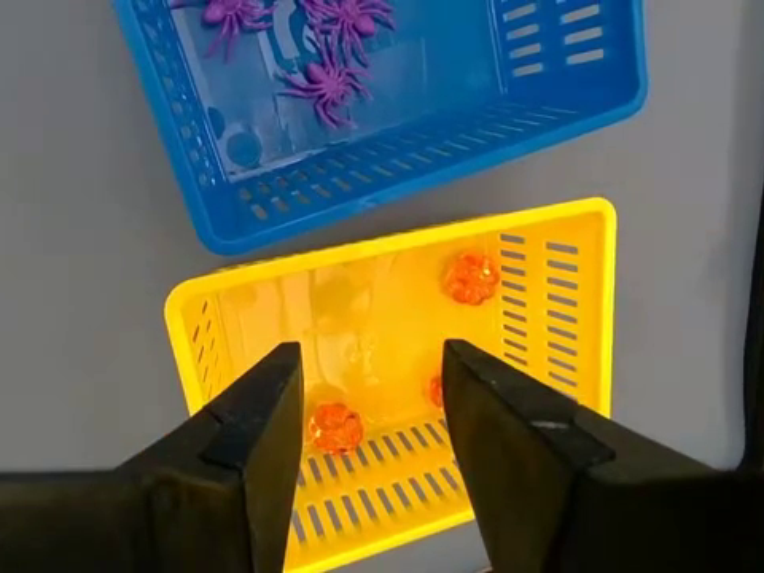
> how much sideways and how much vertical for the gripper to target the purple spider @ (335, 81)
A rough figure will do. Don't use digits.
left: four millimetres, up: fifty-nine millimetres
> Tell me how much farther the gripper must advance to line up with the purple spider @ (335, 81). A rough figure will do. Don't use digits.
one hundred ten millimetres
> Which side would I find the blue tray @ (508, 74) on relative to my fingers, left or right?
right
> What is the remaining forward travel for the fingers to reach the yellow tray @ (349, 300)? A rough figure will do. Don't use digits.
one hundred four millimetres
